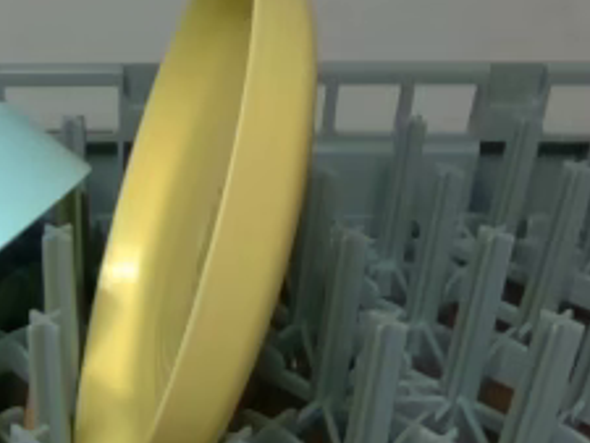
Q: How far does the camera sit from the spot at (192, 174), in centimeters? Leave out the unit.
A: 34.0
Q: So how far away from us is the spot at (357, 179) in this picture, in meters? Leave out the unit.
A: 0.479
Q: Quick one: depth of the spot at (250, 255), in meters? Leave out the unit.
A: 0.189
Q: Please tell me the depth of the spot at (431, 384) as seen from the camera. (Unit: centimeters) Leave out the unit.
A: 38.4
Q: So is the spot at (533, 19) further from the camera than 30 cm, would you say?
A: Yes.
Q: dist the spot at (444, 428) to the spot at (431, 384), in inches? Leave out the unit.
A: 1.1
